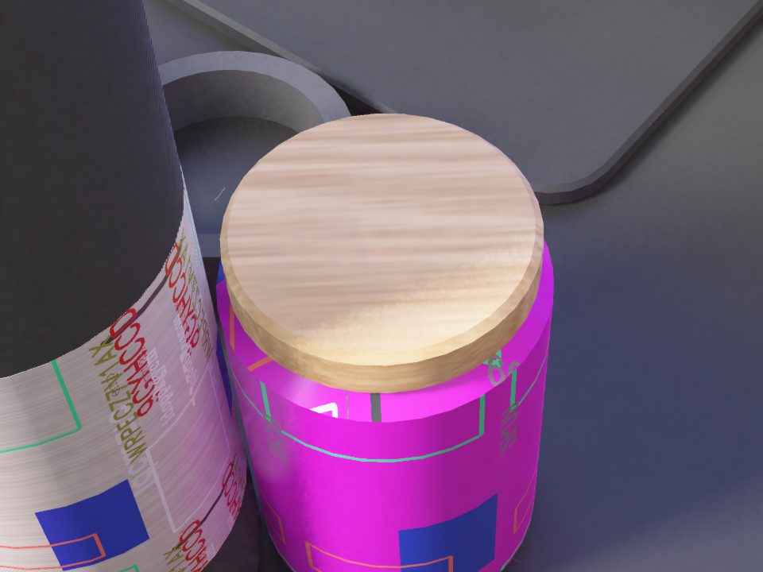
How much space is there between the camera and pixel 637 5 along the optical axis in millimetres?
546

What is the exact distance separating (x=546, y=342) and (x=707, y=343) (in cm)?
13.5

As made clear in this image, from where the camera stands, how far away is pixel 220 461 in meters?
0.363

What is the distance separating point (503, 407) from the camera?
1.108ft

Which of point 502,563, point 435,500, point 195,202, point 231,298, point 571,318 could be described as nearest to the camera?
point 231,298

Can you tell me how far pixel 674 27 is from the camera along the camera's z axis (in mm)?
538

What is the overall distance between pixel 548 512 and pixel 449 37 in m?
0.197

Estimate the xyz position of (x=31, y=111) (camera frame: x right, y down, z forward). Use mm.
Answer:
(-58, -29, 236)

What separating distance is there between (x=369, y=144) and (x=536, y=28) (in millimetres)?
213

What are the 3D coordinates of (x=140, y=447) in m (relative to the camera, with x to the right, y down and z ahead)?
(-0.054, 0.036, 0.321)

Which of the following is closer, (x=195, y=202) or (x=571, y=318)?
(x=571, y=318)

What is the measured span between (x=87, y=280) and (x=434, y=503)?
0.400ft

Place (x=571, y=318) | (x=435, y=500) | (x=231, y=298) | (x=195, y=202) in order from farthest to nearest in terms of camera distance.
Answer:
(x=195, y=202)
(x=571, y=318)
(x=435, y=500)
(x=231, y=298)

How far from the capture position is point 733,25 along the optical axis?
0.538 metres

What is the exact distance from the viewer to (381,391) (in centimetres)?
31.8

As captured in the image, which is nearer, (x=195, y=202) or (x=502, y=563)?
(x=502, y=563)

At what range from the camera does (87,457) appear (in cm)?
31.1

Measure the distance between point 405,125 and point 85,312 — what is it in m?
0.106

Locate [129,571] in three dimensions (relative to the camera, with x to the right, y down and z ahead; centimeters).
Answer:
(-6.2, 7.1, 35.5)

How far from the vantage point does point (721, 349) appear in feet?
1.517

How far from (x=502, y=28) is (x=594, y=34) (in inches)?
1.35

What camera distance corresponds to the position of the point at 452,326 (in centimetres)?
31.3

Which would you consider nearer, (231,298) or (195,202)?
(231,298)
